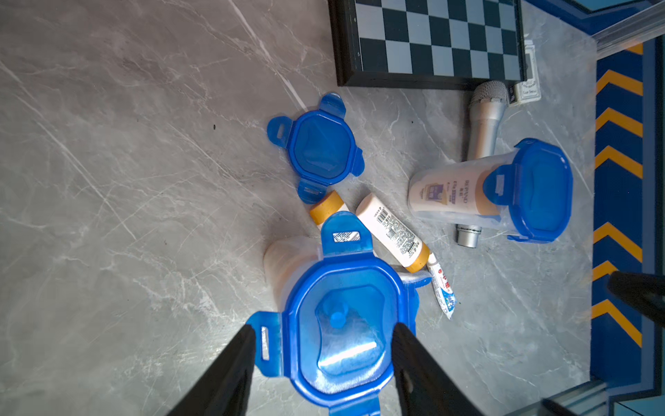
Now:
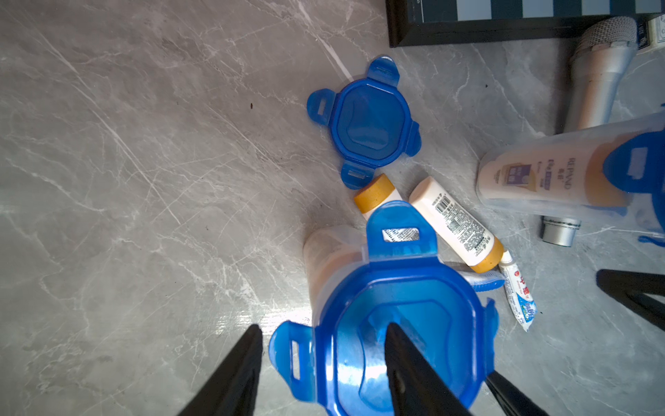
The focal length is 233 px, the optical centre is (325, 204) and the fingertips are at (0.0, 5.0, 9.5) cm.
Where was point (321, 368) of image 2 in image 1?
[286, 345]
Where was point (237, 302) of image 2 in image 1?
[196, 316]
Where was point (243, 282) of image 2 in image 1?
[202, 294]
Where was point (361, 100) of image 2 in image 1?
[314, 127]
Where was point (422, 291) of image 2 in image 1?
[362, 278]
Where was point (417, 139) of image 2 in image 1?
[361, 162]
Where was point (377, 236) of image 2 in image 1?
[329, 238]
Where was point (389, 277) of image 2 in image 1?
[338, 268]
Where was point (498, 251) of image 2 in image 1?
[426, 253]
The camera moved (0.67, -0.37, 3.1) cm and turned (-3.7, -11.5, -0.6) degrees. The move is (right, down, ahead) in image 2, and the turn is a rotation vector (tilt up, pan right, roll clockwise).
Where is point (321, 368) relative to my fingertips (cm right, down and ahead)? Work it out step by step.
In image 1: (286, 345)
Lens distortion: small
With the camera's turn undone = (286, 345) rotated by (3.7, 11.5, 0.6) degrees = (332, 323)
Disparity in y = 323 − 368 = -45 px
Pixels from centre = 323 − 204 = 119 px
Depth = (focal length × move down − pixels from centre × move ahead) / disparity = (233 × (-0.37) − 119 × 3.1) / (-45) = (-86.21 − 368.9) / (-45) = -455.11 / (-45) = 10.1 cm
Right of the camera ≈ -0.2 cm
Down from the camera ≈ 6.6 cm
From the fingertips = (right, down, depth) − fingertips = (-0.2, 6.6, 10.1) − (0.0, 5.0, 9.5) = (-0.2, 1.6, 0.6) cm
Between the fingers? maybe
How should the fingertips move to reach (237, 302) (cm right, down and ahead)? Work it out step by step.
In image 1: (196, 316)
Lens distortion: small
With the camera's turn undone = (196, 316) rotated by (3.7, 11.5, 0.6) degrees = (253, 289)
Disparity in x = 253 − 237 = 16 px
Pixels from centre = 253 − 325 = -72 px
Depth = (focal length × move right − pixels from centre × move ahead) / disparity = (233 × 0.67 − (-72) × 3.1) / 16 = (156.11 − (-223.2)) / 16 = 379.31 / 16 = 23.7 cm
Right of the camera ≈ -8.9 cm
Down from the camera ≈ 9.4 cm
From the fingertips = (right, down, depth) − fingertips = (-8.9, 9.4, 23.7) − (0.0, 5.0, 9.5) = (-8.9, 4.4, 14.2) cm
Between the fingers? no
